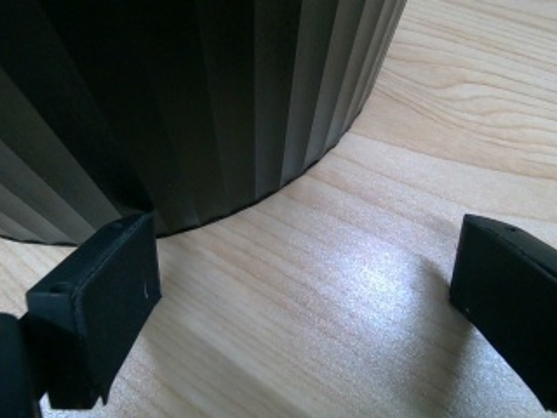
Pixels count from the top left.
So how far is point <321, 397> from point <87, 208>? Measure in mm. 69 millimeters.
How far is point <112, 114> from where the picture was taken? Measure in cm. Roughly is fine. 6 centimeters.
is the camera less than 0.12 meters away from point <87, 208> Yes.
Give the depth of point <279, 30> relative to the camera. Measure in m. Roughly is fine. 0.06 meters.
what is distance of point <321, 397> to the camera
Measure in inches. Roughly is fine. 4 inches.
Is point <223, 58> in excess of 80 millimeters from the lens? No.
